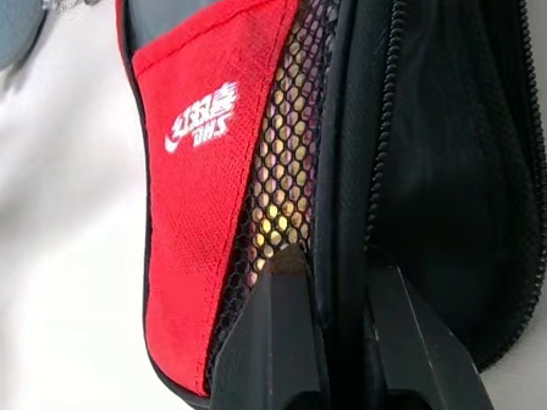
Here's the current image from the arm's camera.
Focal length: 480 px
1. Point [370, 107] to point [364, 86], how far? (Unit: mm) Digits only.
4
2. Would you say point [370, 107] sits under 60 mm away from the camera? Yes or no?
No
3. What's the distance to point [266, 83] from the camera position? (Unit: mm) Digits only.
110
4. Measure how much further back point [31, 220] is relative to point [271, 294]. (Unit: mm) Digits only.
230
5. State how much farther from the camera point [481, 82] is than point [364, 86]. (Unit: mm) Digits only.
26
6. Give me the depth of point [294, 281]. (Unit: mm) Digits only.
76
